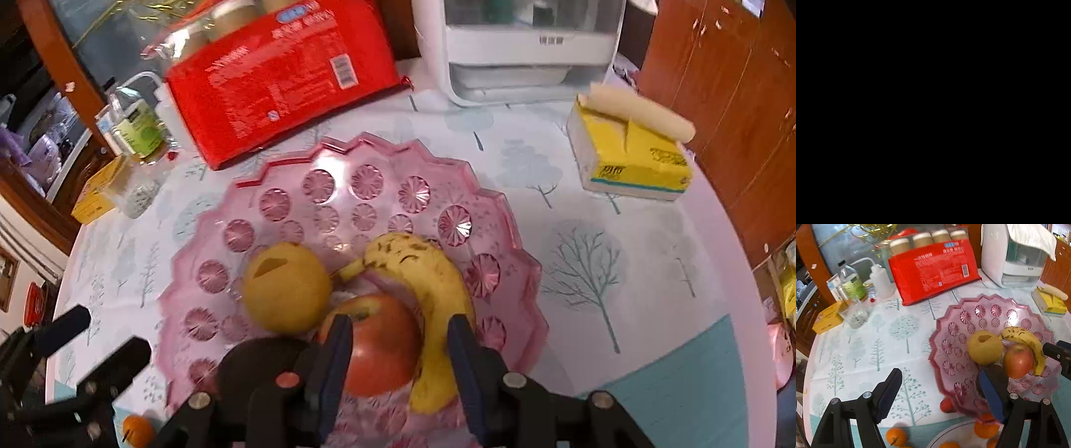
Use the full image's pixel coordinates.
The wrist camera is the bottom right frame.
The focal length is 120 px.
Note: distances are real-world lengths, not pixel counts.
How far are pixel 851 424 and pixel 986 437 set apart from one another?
29.5 cm

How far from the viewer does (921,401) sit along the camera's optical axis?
0.726 ft

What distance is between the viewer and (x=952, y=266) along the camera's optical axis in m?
0.335

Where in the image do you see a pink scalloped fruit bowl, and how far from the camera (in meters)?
(982, 310), 0.276 meters

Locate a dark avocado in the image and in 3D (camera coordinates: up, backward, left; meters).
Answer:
[998,373], at (-0.058, -0.167, -0.100)

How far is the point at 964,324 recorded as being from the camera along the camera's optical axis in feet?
0.883

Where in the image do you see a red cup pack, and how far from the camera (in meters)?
[931, 270], 0.318 meters

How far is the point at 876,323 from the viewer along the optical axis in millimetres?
357

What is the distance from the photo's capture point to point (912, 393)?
232 mm

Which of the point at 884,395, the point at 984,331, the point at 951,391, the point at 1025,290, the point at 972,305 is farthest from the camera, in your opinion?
the point at 1025,290

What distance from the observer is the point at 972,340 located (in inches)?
8.84

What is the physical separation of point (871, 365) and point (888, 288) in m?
0.276

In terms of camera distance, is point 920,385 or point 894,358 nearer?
point 920,385

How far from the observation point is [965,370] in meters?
0.227

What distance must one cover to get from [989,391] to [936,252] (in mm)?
352

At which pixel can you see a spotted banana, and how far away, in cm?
(1027, 342), 20.8 cm

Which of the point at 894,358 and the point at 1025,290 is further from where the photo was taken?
the point at 1025,290

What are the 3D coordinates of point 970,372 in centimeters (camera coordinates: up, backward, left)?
(-7.1, -22.7, -7.1)

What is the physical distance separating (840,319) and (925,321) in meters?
0.345

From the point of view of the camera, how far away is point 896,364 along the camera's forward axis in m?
0.273

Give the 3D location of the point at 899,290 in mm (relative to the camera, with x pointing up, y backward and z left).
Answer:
(132, -334, 98)

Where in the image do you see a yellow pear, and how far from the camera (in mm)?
(985, 348), 203 mm

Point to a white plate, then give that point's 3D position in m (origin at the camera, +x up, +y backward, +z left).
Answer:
(939,440), at (-0.194, -0.172, -0.009)
